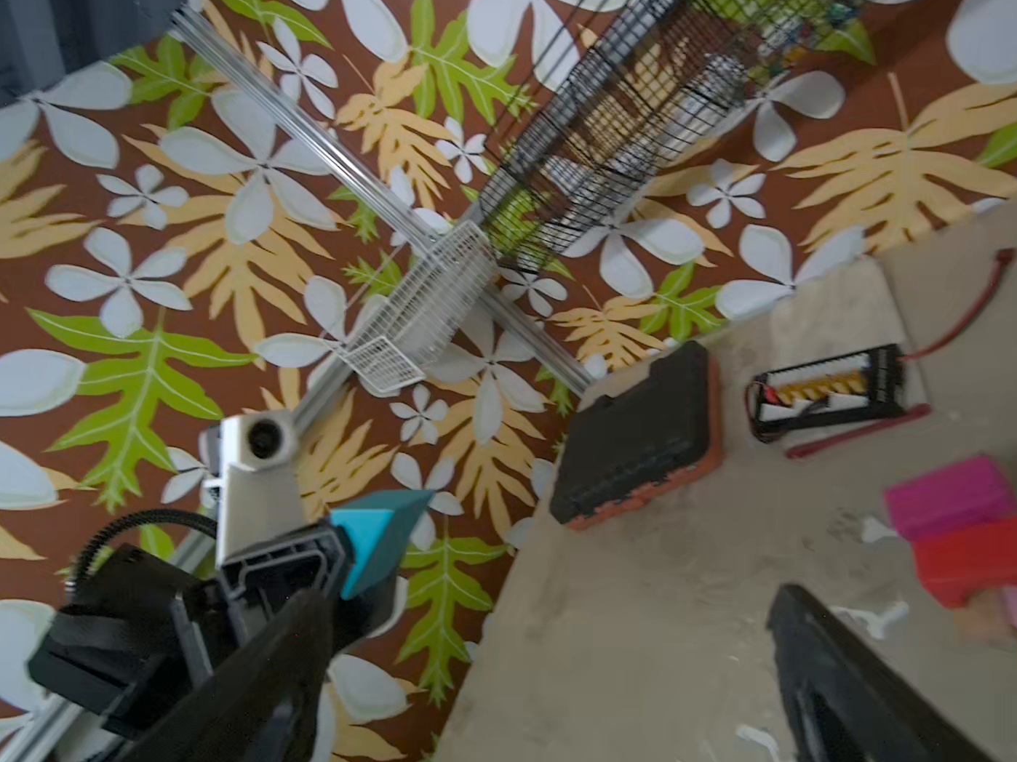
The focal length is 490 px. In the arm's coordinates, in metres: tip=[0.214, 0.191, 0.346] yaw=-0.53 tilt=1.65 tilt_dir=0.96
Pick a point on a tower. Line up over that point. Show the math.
Tower: pixel (980, 551)
Where the gripper would land: below the picture
Offset right in the picture ≈ 0.077 m
Offset up in the picture ≈ 0.143 m
Picture right, in the arm's axes = (cos(yaw), sin(yaw)) = (cos(-0.53), sin(-0.53)) = (0.863, -0.506)
Picture up, in the arm's axes = (-sin(yaw), cos(yaw)) = (0.506, 0.863)
Move = offset right × picture right + offset up × picture up = 0.077 × (0.863, -0.506) + 0.143 × (0.506, 0.863) = (0.139, 0.084) m
Target = tip + move = (0.214, 0.191) + (0.139, 0.084) = (0.353, 0.275) m
Length of the move = √(0.139² + 0.084²) = 0.162 m
Already lined up (within 0.02 m)? 0.162 ≥ 0.02, so no
